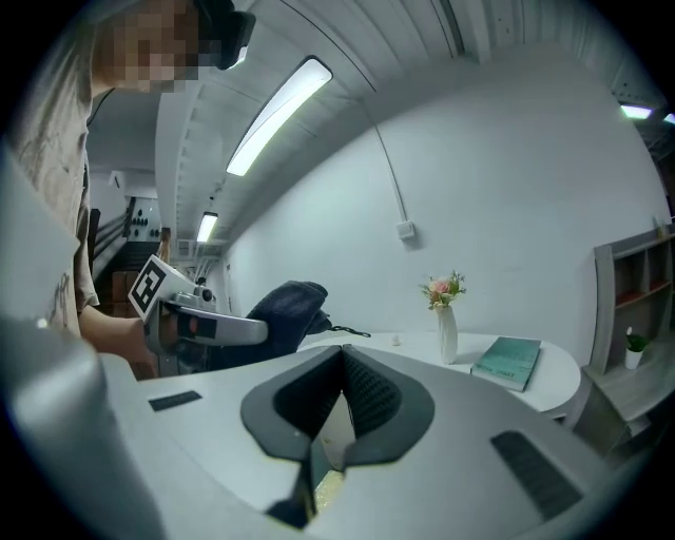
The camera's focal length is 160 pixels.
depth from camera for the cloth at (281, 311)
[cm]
16.2 cm.
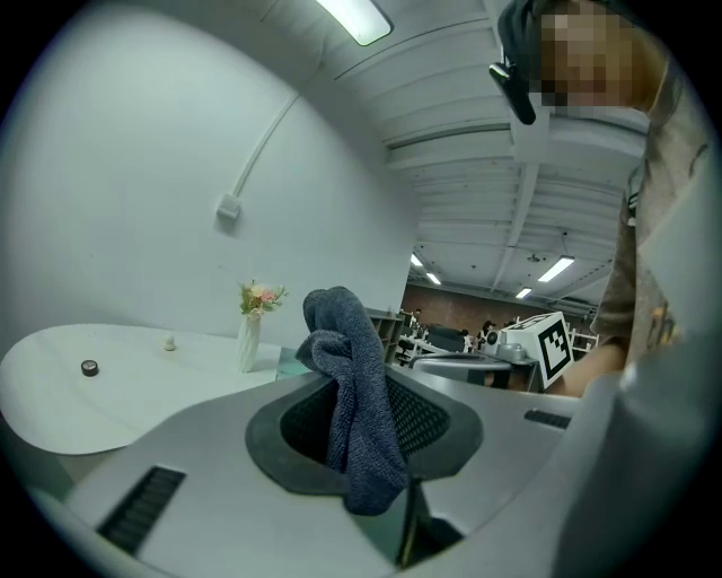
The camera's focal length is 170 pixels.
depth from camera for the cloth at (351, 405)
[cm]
8.8 cm.
